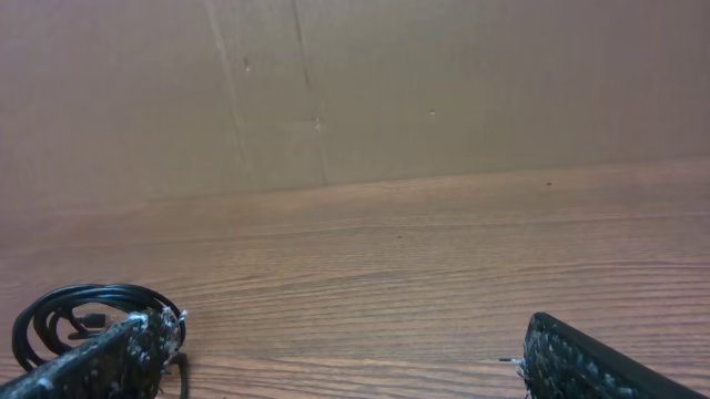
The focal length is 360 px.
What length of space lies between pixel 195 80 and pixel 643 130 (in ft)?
2.32

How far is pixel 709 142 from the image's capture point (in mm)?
520

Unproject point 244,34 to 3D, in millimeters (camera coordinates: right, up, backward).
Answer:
(-168, 255, -561)

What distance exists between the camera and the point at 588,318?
11.96 inches

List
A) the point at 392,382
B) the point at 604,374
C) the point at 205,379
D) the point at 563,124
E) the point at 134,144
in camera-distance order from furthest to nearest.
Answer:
the point at 134,144, the point at 563,124, the point at 205,379, the point at 392,382, the point at 604,374

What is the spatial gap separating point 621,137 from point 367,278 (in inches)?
17.68

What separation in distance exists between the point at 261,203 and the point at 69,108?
0.41 meters

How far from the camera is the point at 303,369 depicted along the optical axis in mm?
306

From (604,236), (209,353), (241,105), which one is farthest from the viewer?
(241,105)

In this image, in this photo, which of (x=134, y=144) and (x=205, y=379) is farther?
(x=134, y=144)

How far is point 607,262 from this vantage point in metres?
0.36

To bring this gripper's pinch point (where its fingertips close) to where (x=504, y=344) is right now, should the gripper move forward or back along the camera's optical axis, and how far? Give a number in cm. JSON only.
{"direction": "forward", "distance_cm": 20.2}

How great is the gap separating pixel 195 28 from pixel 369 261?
0.46 metres

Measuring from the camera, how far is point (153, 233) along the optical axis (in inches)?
23.31

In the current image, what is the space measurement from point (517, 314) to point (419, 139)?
1.095 feet

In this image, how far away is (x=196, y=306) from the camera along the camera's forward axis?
404mm

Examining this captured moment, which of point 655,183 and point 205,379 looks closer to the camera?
point 205,379

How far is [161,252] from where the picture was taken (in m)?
0.53

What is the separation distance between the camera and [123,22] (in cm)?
58.2

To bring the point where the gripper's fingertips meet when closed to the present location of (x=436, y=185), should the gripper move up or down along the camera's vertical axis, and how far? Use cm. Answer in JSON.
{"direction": "up", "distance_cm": 5.4}

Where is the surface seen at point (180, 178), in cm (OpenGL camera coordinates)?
(-33.1, 3.6, -69.1)

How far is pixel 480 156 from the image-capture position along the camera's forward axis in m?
0.58

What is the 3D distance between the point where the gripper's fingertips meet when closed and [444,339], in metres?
0.25

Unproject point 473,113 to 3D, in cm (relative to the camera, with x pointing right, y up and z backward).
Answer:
(18.8, 13.0, -55.6)

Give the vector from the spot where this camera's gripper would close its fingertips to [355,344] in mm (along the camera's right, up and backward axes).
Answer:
(3, -97, -227)

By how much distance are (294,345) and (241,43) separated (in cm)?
46.4
